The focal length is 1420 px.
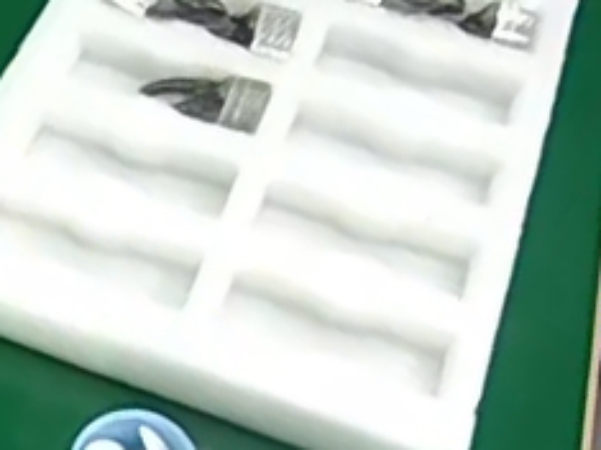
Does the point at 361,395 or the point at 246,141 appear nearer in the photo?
the point at 361,395

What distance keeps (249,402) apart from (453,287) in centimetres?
12.6

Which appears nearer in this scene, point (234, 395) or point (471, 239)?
point (234, 395)

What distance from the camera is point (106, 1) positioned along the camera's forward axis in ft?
2.596

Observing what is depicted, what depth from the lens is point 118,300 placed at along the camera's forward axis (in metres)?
0.677

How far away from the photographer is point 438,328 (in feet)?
2.312

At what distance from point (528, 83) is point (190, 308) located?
9.96 inches

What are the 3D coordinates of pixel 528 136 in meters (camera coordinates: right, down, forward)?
(0.121, -0.047, 0.778)

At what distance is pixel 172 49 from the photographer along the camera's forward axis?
78.4 cm

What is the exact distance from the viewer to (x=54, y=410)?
0.662m

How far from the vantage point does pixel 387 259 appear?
2.396ft

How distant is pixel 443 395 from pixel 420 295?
61 millimetres

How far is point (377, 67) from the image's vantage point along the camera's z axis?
81.8cm

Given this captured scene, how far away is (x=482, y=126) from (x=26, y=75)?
248 millimetres

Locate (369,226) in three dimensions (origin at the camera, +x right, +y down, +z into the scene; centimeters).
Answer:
(3.6, 0.1, 74.9)

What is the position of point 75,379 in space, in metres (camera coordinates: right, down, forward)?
(-0.107, 0.074, 0.674)

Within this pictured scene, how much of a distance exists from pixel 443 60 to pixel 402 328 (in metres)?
0.183

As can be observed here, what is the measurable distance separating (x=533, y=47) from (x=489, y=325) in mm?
202

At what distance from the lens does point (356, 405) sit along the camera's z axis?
663 millimetres

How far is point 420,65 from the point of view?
0.817m

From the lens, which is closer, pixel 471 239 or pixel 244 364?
pixel 244 364
